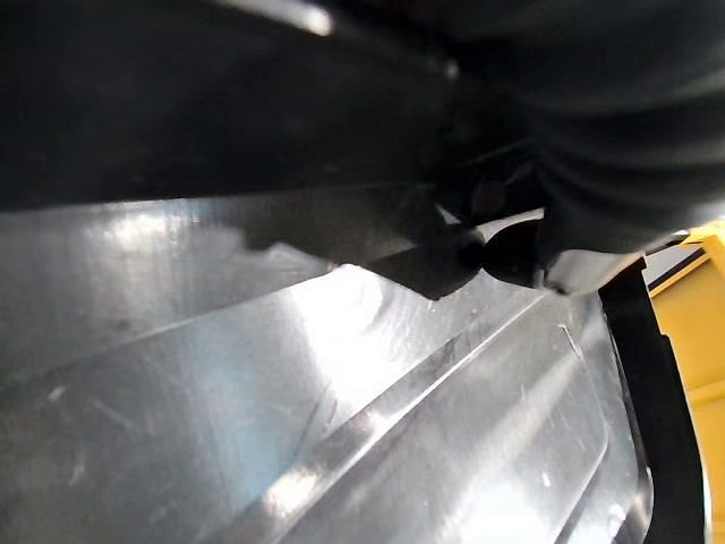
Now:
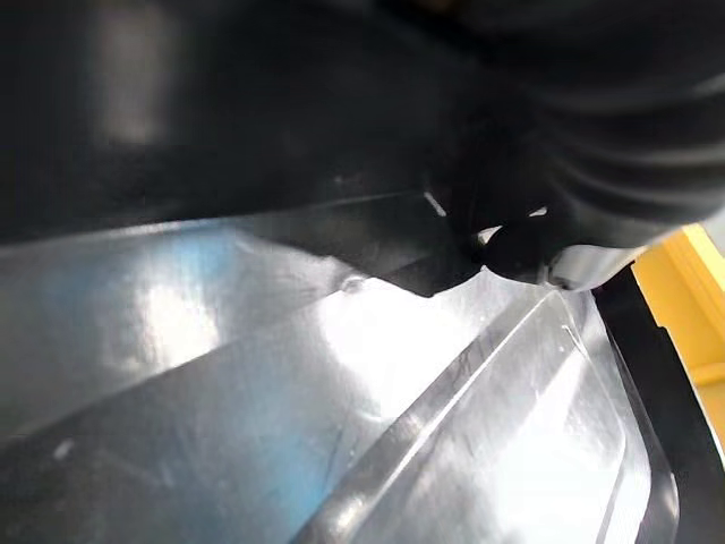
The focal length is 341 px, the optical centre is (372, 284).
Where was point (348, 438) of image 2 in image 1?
moved
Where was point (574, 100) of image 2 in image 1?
on the gripper
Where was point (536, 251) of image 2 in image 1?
on the gripper
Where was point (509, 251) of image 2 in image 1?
on the gripper
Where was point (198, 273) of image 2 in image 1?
moved
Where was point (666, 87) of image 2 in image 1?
on the gripper
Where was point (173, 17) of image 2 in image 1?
out of view
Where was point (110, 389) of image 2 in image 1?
moved
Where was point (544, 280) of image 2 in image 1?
on the gripper
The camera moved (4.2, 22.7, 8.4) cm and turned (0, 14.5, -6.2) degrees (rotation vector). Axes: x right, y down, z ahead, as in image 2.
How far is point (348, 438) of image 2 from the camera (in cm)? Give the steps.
Match in image 1: it moved, so can't triangulate
Depth by eye ~ 7.3 cm
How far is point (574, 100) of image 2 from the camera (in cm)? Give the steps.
Match in image 1: it moves with the camera, so can't triangulate
Depth by eye ~ 5.2 cm
